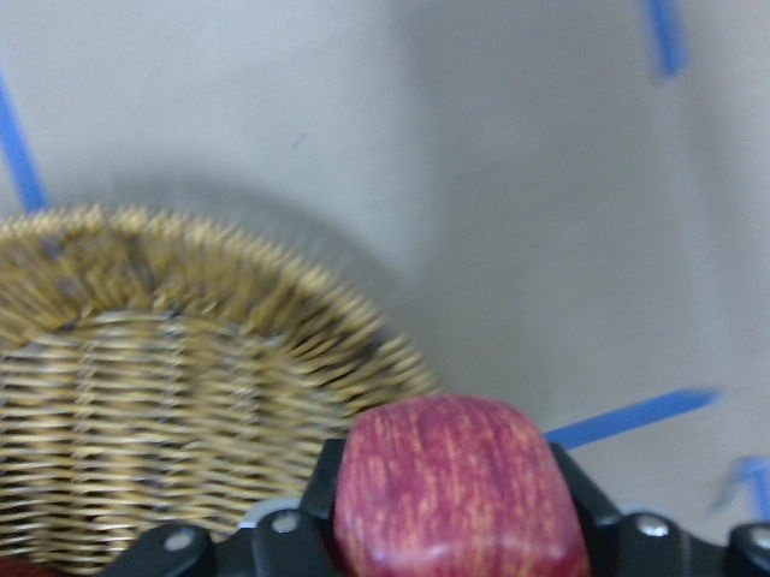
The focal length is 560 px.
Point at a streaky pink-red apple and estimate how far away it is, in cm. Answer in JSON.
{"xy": [452, 489], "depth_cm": 11.1}
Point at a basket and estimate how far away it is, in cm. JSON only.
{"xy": [183, 363], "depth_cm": 21.8}
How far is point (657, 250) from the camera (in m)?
0.215
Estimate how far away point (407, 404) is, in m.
0.134
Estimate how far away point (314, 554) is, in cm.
9.7
